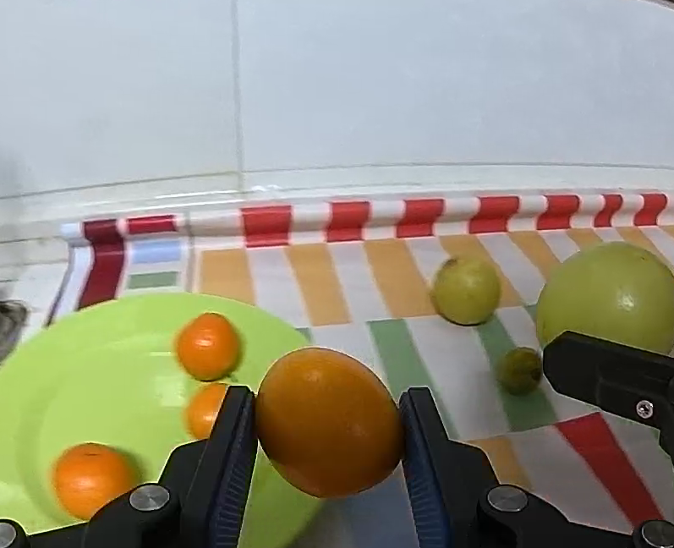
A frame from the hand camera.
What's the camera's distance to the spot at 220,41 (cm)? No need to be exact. Around 36 cm.
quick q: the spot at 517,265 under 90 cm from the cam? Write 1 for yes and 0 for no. 1
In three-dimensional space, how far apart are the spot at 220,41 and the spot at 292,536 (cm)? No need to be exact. I'd say 34 cm.
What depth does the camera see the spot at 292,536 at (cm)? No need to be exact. I'd say 21 cm.
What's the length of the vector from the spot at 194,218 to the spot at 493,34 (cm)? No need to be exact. Close to 30 cm.
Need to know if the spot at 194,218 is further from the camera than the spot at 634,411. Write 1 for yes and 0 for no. 1
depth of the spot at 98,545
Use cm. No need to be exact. Close to 6 cm.
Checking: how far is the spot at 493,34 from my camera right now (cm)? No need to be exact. Somewhere near 40 cm.
